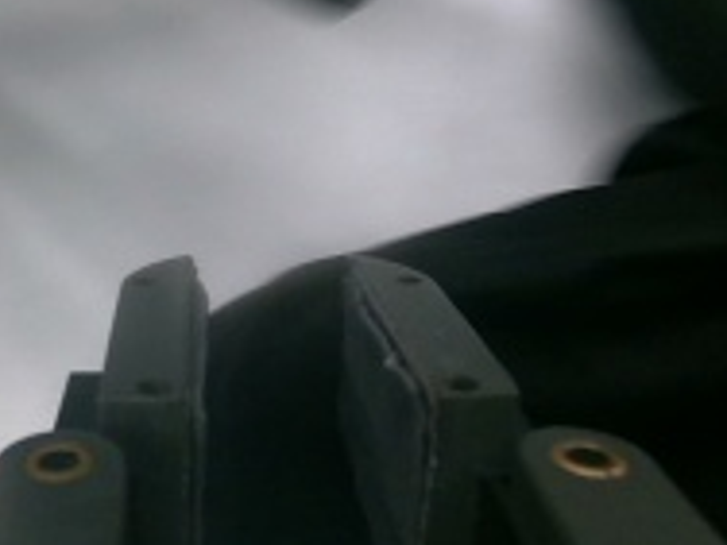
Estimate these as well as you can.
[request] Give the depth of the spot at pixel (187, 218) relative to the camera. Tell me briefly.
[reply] The depth of the spot at pixel (187, 218) is 0.169 m.
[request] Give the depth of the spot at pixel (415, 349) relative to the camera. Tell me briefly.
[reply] The depth of the spot at pixel (415, 349) is 0.083 m.
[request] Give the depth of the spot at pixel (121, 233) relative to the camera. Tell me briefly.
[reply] The depth of the spot at pixel (121, 233) is 0.167 m.
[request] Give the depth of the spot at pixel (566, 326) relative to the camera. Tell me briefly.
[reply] The depth of the spot at pixel (566, 326) is 0.126 m.
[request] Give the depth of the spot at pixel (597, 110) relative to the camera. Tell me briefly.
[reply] The depth of the spot at pixel (597, 110) is 0.179 m.
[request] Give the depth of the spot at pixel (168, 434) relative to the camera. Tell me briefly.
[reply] The depth of the spot at pixel (168, 434) is 0.071 m.
